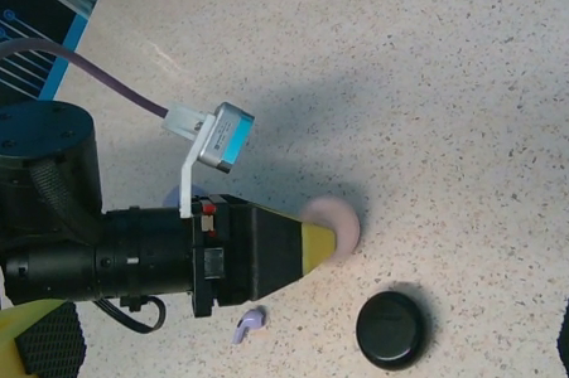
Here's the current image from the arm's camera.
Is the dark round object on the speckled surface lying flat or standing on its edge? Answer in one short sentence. It is lying flat on the surface.
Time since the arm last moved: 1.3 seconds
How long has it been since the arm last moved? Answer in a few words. 1.3 seconds
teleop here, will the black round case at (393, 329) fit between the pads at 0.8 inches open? no
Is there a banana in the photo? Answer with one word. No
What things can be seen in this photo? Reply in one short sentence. A black robot arm with a yellow-tipped gripper, a camera on a white bracket, a pink round object, a lilac earbud and a black round object are on or above a speckled surface.
